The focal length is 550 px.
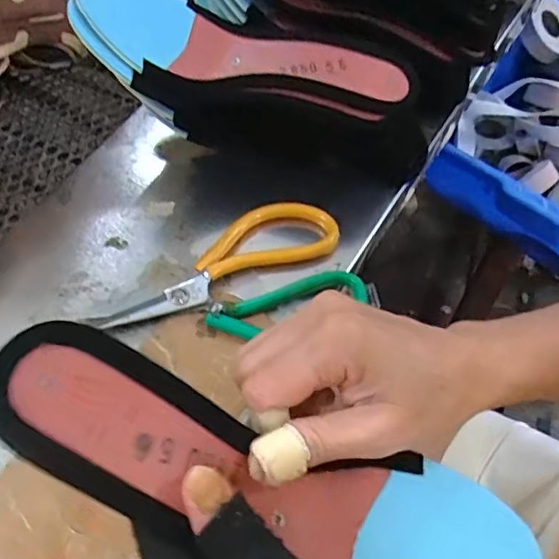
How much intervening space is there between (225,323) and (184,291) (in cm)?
3.7

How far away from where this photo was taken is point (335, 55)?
38.2cm

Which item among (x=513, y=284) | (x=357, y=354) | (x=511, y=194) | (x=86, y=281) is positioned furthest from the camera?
(x=513, y=284)

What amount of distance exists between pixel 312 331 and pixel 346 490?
7.2cm

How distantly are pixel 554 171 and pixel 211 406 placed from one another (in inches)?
23.41

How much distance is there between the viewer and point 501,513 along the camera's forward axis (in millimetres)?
235

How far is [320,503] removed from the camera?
0.232 m

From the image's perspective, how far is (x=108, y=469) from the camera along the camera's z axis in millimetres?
192

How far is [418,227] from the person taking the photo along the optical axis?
1266mm

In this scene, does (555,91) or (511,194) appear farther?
(555,91)

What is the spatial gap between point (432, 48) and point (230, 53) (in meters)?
0.160

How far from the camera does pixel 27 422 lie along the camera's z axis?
18.7cm

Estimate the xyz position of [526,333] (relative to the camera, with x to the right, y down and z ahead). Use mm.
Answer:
(117, 26, 268)

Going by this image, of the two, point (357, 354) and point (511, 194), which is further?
point (511, 194)

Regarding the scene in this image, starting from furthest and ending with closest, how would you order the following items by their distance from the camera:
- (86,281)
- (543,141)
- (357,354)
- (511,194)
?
(543,141) → (511,194) → (86,281) → (357,354)

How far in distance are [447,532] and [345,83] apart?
275 millimetres

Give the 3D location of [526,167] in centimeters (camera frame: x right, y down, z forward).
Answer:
(30.6, -13.8, 70.6)

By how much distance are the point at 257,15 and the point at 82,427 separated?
0.371 m

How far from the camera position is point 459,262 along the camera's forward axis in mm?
1278

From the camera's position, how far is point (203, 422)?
0.214m

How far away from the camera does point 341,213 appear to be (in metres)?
0.453

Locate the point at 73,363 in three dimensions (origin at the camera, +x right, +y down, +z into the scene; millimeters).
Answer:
(-77, 31, 201)

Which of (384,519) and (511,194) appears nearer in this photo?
(384,519)
